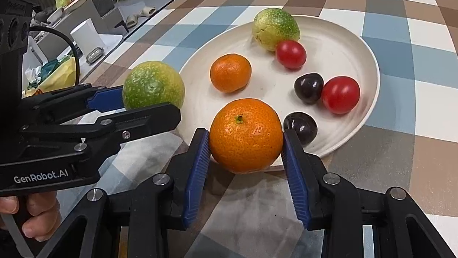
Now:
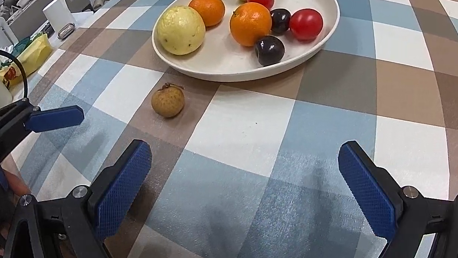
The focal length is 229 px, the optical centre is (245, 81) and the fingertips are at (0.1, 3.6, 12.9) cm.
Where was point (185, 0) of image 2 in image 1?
[209, 50]
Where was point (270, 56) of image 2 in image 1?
[300, 137]
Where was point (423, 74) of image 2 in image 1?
out of view
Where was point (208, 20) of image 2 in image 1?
[231, 84]
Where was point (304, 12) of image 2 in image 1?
[338, 81]
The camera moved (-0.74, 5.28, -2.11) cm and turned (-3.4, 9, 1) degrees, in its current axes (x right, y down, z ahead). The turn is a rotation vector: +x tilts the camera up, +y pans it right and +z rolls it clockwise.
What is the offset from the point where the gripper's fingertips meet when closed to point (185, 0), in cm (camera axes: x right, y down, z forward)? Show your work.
Same point in image 1: (209, 50)
Lens distortion: too large to triangulate
Depth by eye ≈ 27.7 cm
Right of the camera ≈ -7.8 cm
Down from the camera ≈ -10.5 cm
From the fingertips = (right, down, depth) - fingertips = (-7.8, -10.5, 27.7) - (0.1, 3.6, 12.9) = (-7.9, -14.1, 14.8) cm
Between the fingers? no
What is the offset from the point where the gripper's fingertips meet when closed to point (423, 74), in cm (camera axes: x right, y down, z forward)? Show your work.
Same point in image 1: out of view, so can't triangulate
Depth by eye ≈ 16.5 cm
Right of the camera ≈ 16.5 cm
Down from the camera ≈ -0.6 cm
From the fingertips = (right, down, depth) - fingertips = (16.5, -0.6, 16.5) - (0.1, 3.6, 12.9) = (16.4, -4.2, 3.6) cm
Between the fingers? no
